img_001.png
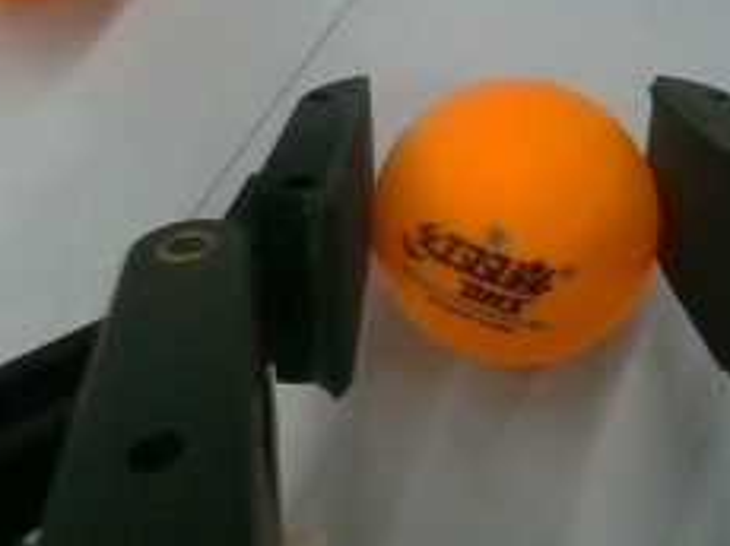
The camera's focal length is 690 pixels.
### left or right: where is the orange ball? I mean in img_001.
Right.

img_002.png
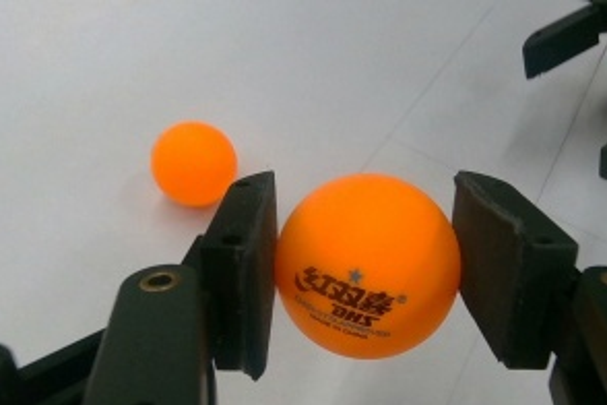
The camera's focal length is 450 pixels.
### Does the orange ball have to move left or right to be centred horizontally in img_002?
Right.

